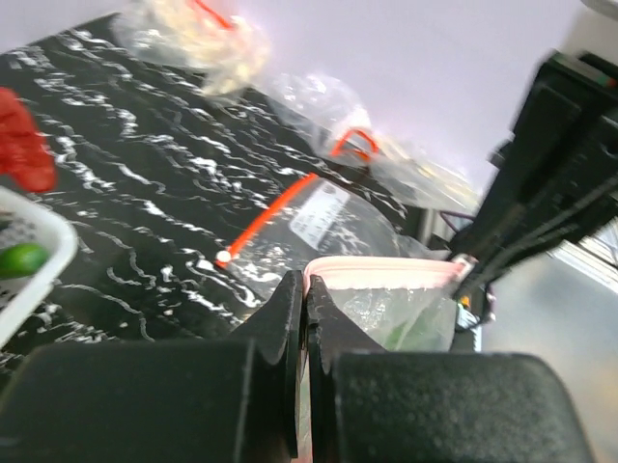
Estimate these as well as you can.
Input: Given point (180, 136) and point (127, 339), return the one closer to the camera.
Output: point (127, 339)
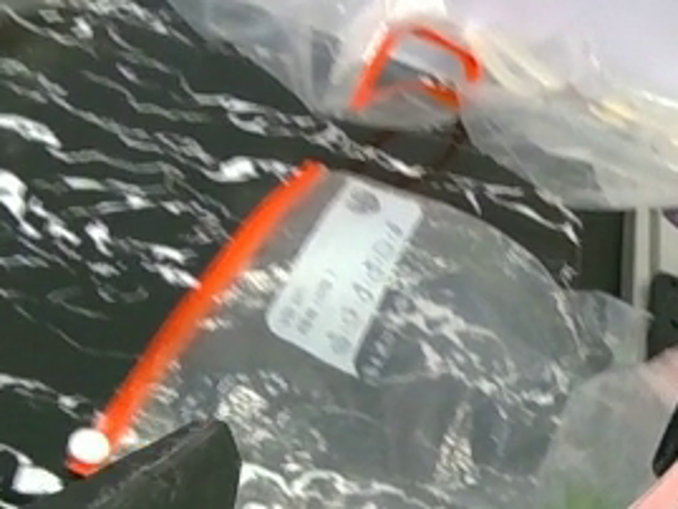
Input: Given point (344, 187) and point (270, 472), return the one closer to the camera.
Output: point (270, 472)
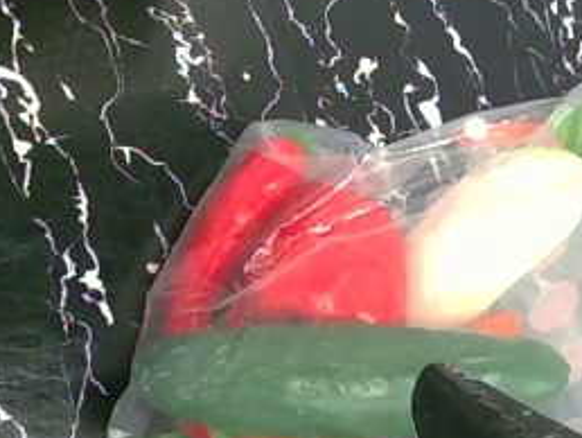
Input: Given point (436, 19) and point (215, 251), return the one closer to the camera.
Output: point (215, 251)
